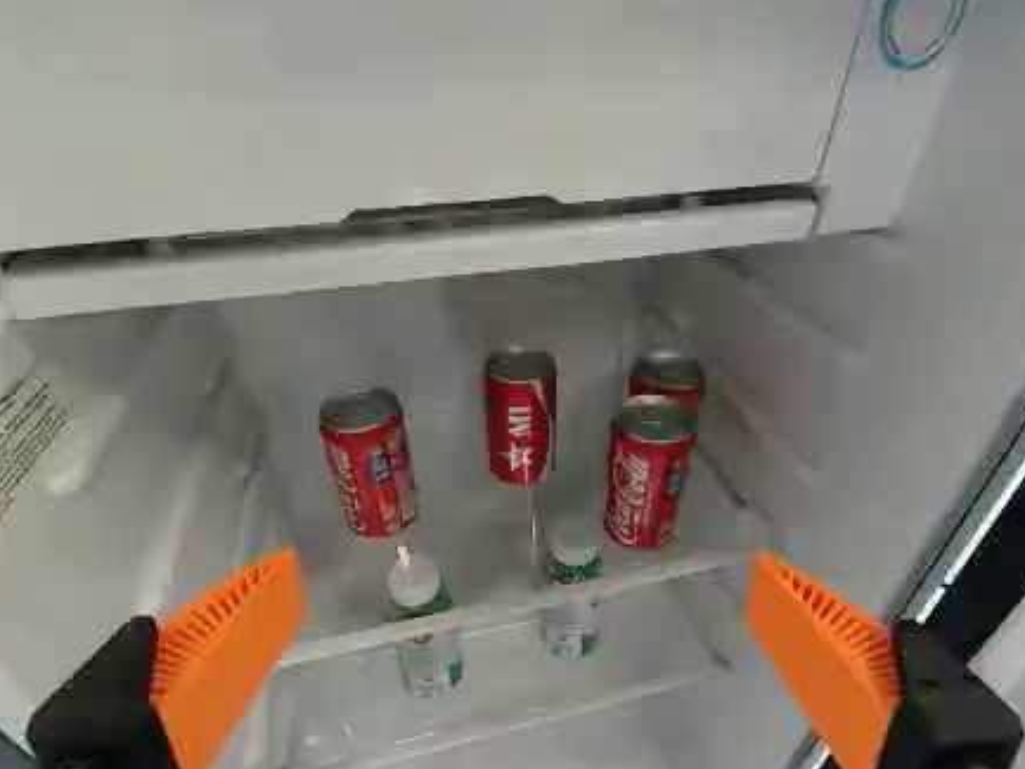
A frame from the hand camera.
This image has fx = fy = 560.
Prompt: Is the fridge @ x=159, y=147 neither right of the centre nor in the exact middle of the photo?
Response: yes

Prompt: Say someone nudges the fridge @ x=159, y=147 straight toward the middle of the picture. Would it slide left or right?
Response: right

